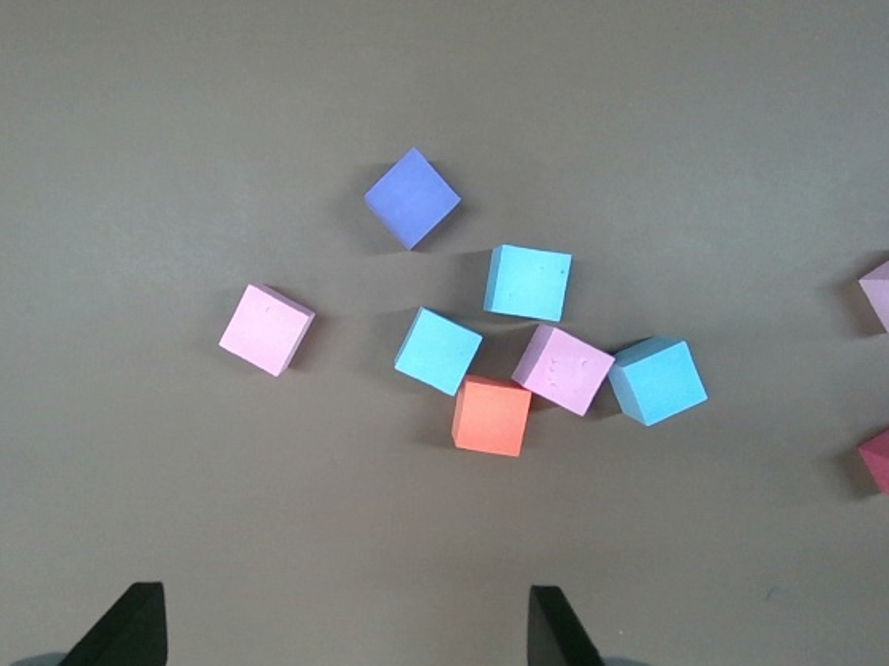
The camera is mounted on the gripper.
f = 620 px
The alignment correction needed for the orange cube in the gripper frame is 10.7 centimeters to the right and 0.8 centimeters up.
Along the gripper's pointing direction, the pink block at (269, 325) lies ahead of the fingertips by 39.7 centimeters.
Compared with the jaws, the light blue block at (438, 350) is off to the right.
Aiming the tool tip at the pink block at (269, 325) without moving forward requires 9.4 centimeters to the left and 8.4 centimeters up.
The light blue block at (438, 350) is at a depth of 55.3 centimeters.
Counting only the direction the gripper points, the orange cube is ahead of the jaw tips by 40.0 centimeters.
